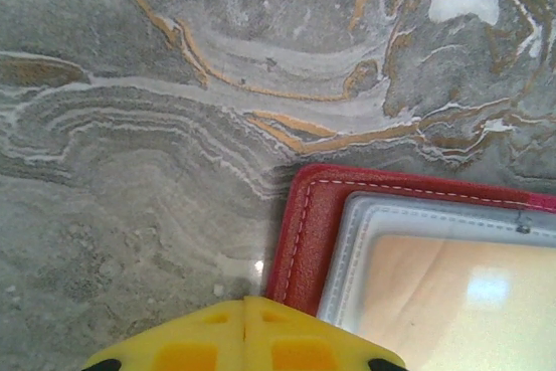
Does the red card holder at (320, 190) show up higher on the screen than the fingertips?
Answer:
yes
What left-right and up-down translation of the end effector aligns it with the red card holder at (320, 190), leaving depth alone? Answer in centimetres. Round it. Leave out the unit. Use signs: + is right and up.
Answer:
2, 3
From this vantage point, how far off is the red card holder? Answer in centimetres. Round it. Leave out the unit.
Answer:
9
